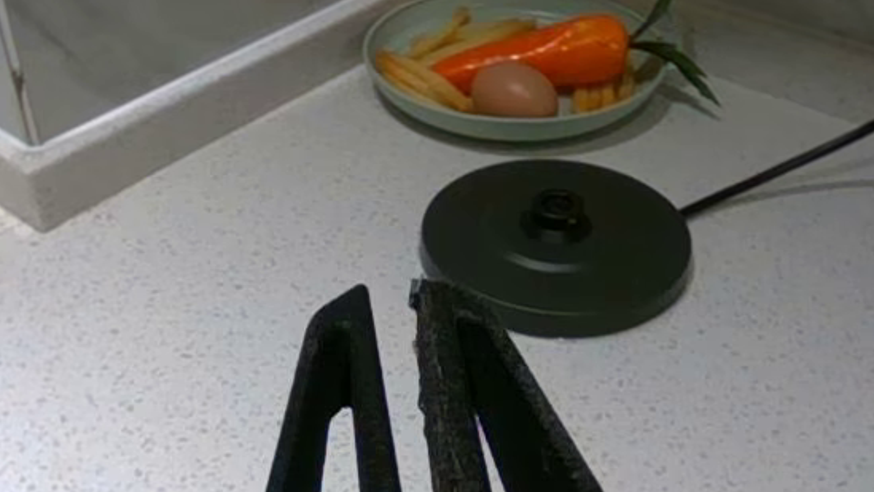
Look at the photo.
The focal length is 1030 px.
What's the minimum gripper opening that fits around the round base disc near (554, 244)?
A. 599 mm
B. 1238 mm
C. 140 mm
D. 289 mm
C
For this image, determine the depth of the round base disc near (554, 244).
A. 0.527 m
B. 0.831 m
A
